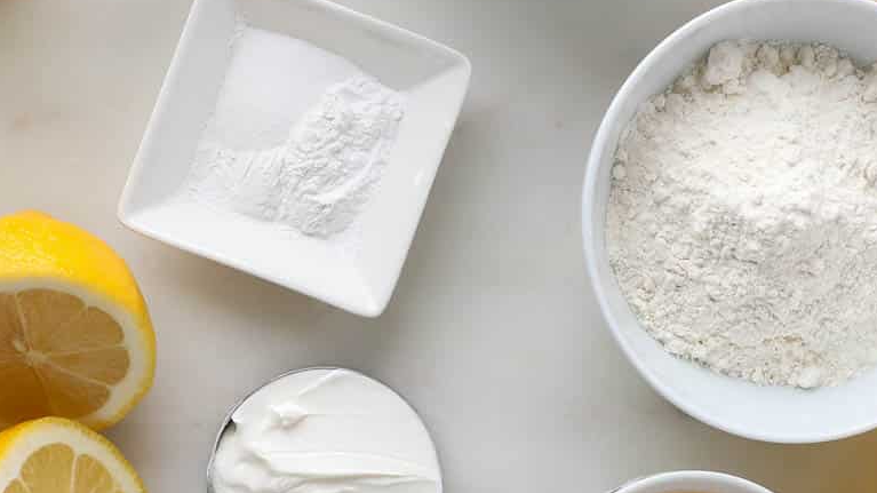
Q1. How wide do my fingers need to spread to hold the square white dish at (x=272, y=244) in inches?
A1. 3.5 in

